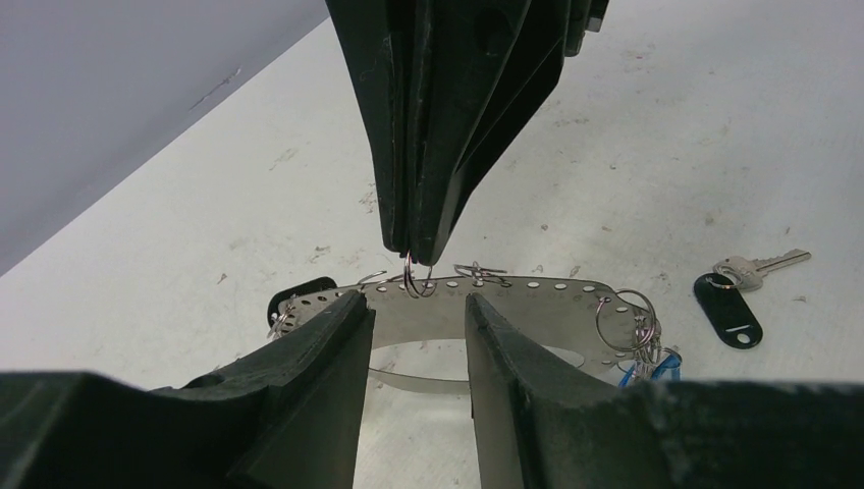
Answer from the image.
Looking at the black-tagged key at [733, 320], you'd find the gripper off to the left in this shot.
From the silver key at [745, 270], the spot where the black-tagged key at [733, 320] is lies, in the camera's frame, 19 millimetres to the left, 28 millimetres down and 16 millimetres back.
